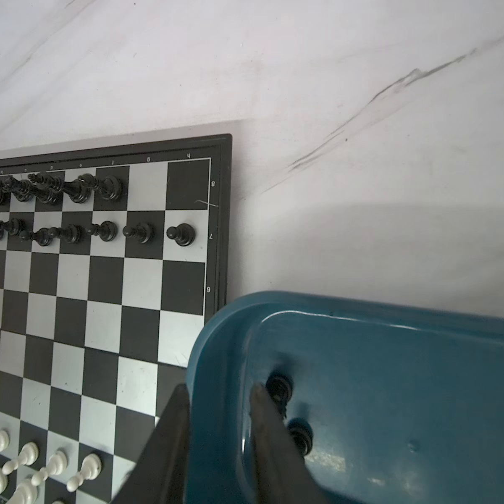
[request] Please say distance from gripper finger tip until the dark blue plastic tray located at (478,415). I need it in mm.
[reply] Approximately 165 millimetres
